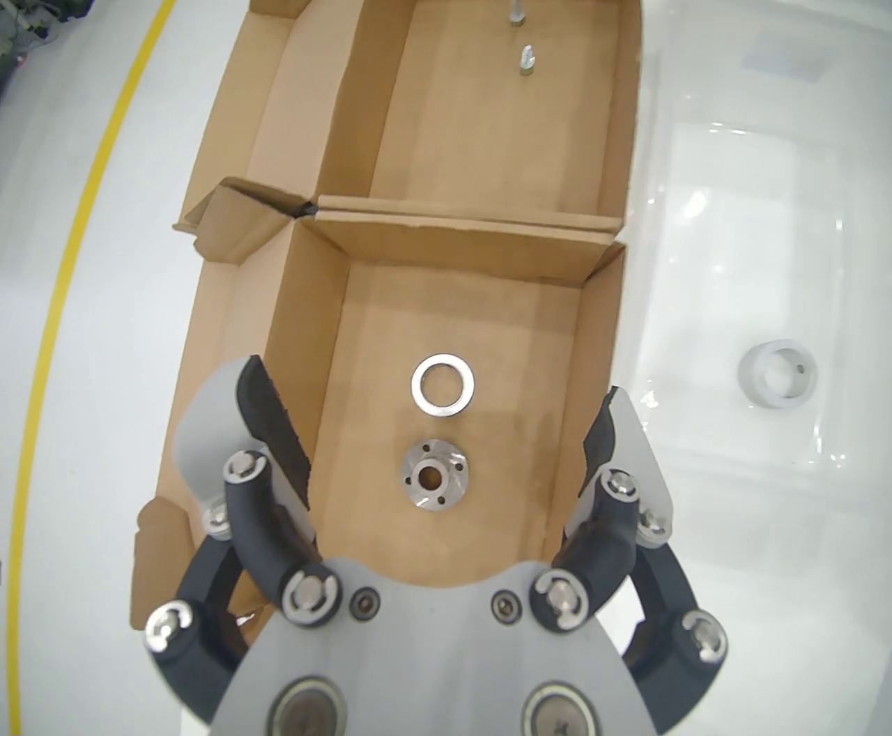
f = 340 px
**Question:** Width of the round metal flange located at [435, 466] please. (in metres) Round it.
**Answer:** ~0.05m

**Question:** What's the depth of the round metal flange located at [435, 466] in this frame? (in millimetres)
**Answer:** ~252mm

